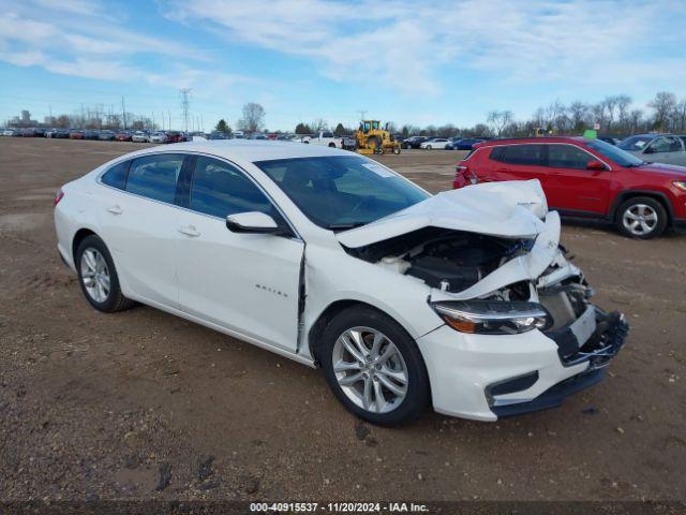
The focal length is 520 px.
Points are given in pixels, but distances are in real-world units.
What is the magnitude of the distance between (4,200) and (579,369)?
41.6 ft

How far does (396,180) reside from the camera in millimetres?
4387

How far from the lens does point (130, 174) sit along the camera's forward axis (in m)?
4.48

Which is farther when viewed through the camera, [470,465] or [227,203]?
[227,203]

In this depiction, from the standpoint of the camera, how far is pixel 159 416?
320 centimetres

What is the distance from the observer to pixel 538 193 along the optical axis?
164 inches

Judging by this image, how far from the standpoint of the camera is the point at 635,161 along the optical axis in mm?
8836

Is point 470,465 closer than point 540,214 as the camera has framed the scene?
Yes

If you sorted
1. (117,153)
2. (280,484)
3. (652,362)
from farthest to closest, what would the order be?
(117,153), (652,362), (280,484)

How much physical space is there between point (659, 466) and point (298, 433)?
6.58 feet

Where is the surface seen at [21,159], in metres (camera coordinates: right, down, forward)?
(-16.61, -5.08, 26.67)

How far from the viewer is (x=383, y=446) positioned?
2.95 metres

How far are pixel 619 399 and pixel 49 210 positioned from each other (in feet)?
34.0

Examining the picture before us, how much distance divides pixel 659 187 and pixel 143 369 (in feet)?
26.4

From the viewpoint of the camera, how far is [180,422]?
315 centimetres

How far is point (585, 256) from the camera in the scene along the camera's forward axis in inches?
280

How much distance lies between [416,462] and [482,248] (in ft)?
4.54

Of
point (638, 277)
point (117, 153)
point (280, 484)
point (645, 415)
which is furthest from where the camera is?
point (117, 153)

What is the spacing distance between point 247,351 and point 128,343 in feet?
3.26

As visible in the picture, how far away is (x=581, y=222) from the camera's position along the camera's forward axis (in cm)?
992

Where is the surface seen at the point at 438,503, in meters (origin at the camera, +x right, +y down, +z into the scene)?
(0.47, 1.21, 2.54)

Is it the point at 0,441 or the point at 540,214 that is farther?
the point at 540,214

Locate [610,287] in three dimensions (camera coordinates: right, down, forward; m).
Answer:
(2.99, 0.33, 5.76)
